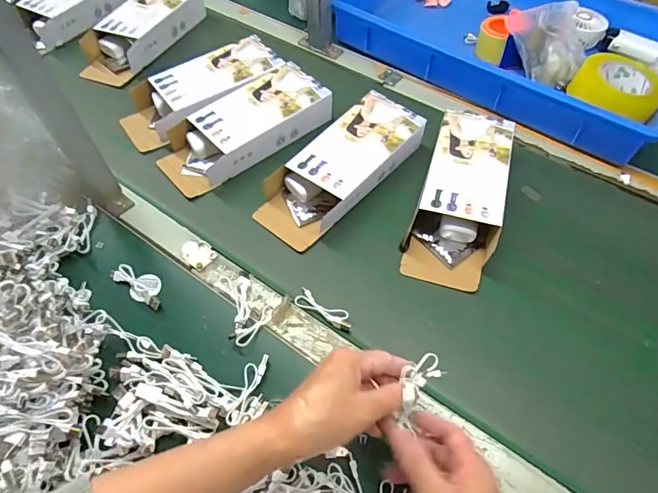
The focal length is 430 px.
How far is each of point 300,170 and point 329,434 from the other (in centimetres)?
33.2

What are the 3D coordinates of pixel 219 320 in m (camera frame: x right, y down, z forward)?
(-0.121, 0.081, 0.474)

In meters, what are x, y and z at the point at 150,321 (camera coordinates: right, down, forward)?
(-0.198, 0.084, 0.482)

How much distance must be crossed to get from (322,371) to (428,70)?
1.759 ft

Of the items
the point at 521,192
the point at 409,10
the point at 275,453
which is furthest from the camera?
the point at 409,10

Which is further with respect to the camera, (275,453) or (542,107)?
(542,107)

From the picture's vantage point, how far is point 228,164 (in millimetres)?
578

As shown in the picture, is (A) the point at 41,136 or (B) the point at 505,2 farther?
(B) the point at 505,2

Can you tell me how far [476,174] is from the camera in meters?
0.533

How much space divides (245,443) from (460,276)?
12.58 inches

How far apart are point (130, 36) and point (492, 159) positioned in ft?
2.001

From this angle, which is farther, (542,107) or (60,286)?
(542,107)

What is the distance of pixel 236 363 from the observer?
0.452 meters

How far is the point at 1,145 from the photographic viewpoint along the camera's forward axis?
498 millimetres

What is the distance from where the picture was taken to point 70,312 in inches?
18.46

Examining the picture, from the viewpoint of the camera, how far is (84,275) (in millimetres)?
508

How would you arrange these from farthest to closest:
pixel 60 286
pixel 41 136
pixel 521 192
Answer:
pixel 521 192 > pixel 41 136 > pixel 60 286

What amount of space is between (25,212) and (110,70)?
345mm

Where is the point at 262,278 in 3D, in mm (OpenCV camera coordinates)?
(-80, 38, 519)

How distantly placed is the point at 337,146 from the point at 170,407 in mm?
362

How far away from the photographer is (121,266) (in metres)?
0.509

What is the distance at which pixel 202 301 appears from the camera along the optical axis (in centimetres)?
48.8

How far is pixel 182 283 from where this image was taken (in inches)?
19.81
